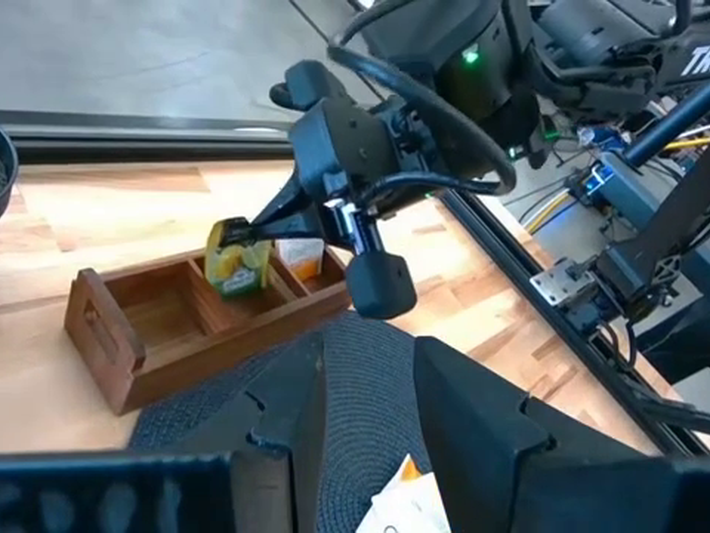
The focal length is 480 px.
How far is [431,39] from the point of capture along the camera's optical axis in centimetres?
22.7

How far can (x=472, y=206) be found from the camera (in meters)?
0.79

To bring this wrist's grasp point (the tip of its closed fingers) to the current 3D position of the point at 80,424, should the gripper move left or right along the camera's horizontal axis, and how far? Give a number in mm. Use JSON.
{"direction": "left", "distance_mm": 173}

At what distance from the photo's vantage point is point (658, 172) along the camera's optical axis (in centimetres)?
95.8

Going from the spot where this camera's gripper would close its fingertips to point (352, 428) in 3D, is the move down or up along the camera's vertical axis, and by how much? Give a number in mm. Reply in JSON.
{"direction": "down", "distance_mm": 112}

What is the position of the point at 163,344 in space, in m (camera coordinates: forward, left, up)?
(0.342, 0.140, -0.057)

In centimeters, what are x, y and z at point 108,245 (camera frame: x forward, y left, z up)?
(38.0, 20.1, 1.7)

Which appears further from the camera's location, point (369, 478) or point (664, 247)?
point (664, 247)

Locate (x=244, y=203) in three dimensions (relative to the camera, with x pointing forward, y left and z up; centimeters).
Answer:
(50.7, 11.8, 6.7)

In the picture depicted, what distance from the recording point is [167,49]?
233.4 cm

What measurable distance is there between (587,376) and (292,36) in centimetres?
322.1

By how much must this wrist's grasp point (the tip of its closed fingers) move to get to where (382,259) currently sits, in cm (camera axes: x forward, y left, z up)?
(19.9, -1.2, 2.4)

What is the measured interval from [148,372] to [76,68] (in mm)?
2067

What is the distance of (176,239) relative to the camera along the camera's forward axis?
1.387 feet

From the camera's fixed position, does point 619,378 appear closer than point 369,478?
No

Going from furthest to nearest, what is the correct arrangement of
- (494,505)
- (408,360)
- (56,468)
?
(408,360) > (494,505) > (56,468)

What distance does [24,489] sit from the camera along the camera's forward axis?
34 millimetres

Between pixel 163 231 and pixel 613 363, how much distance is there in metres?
0.60

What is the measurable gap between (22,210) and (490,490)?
0.41 metres

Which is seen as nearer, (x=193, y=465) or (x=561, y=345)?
(x=193, y=465)

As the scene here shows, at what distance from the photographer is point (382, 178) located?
0.28m

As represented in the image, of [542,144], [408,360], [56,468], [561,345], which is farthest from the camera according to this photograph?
[561,345]

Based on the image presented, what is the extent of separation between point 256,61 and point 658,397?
105.77 inches

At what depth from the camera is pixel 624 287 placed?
0.62 metres

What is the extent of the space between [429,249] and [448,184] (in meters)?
0.37

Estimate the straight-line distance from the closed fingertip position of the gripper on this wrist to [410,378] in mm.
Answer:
368

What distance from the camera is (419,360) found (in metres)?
0.10
